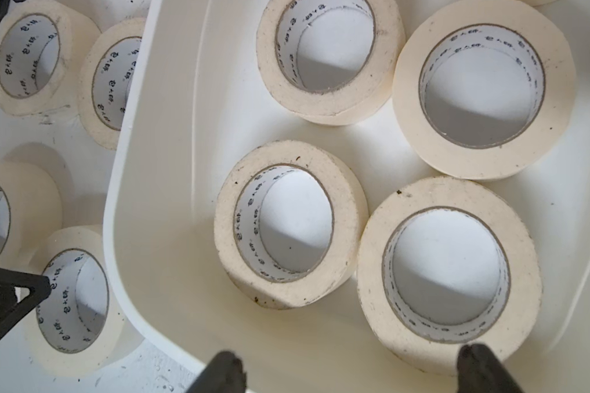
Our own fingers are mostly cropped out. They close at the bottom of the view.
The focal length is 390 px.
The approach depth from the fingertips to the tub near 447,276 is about sixteen centimetres.
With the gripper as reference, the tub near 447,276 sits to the right.
